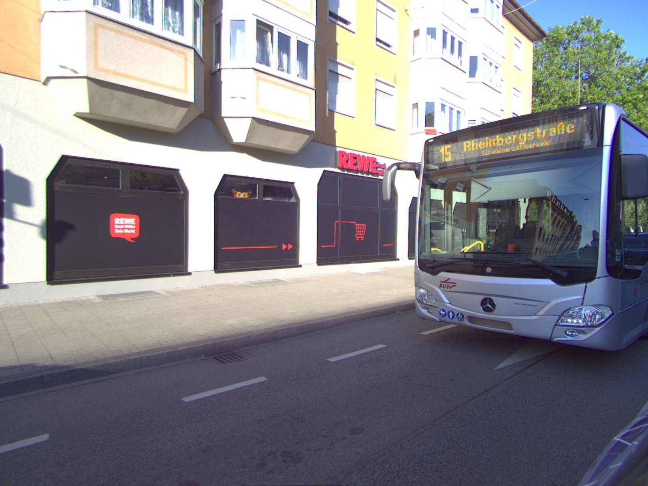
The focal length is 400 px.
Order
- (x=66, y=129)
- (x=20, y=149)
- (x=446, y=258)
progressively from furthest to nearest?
1. (x=66, y=129)
2. (x=20, y=149)
3. (x=446, y=258)

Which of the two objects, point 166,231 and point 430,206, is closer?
point 430,206

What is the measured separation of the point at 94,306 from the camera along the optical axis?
699cm

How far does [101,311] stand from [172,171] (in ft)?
12.5

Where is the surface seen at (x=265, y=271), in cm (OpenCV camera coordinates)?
(-166, 76, 1127)

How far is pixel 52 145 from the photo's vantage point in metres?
7.50

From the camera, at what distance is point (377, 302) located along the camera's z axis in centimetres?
823

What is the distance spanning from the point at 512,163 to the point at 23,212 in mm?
8224

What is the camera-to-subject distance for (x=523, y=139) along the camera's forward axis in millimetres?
5125

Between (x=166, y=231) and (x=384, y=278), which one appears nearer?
(x=166, y=231)

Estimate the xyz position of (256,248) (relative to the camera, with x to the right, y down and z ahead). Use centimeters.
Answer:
(-189, 14, 1108)

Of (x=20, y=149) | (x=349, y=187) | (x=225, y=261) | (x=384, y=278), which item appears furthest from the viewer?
(x=349, y=187)

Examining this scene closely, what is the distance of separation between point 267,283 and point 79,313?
462 centimetres

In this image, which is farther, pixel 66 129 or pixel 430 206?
pixel 66 129

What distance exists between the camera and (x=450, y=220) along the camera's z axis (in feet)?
22.2

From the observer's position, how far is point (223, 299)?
8030mm

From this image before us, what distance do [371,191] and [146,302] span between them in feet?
30.1

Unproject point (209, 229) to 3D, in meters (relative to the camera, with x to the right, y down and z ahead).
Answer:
(-2.90, -0.33, 9.99)

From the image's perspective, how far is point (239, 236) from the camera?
10.8 m

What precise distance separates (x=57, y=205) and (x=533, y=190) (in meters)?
8.25

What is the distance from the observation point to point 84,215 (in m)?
8.00

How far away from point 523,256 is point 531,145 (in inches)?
51.3

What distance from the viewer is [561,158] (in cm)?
479
